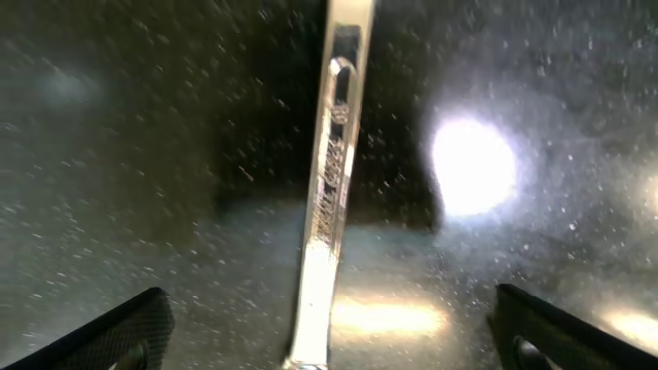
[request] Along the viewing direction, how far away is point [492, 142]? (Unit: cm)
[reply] 10.7 cm
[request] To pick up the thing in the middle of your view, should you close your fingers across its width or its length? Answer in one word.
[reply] Width
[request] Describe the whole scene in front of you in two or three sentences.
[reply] A long, slim silver tool that looks like a wrench lies on a dark, glossy, speckled surface, with raised lettering along its handle. Bright lights reflect off the surface around it. The tips of two black gripper fingers show at the lower left and lower right.
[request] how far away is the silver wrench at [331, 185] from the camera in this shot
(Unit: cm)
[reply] 10.5 cm
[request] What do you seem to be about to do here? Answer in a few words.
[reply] Pick up a metal hand tool.
